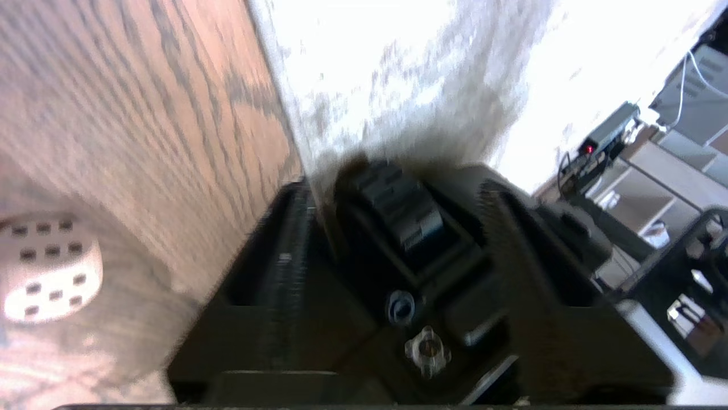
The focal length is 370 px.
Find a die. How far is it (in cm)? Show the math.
Pixel: (48, 267)
Endpoints: (51, 214), (51, 320)
Size in pixels = 320 − 214 = 106 px
Real size ≈ 7.2 cm
Distance from the camera = focal length × real size ÷ size in pixels = 370 × 7.2 ÷ 106 = 25.1 cm
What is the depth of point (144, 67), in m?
0.231
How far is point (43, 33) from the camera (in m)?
0.188
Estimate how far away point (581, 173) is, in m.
1.295
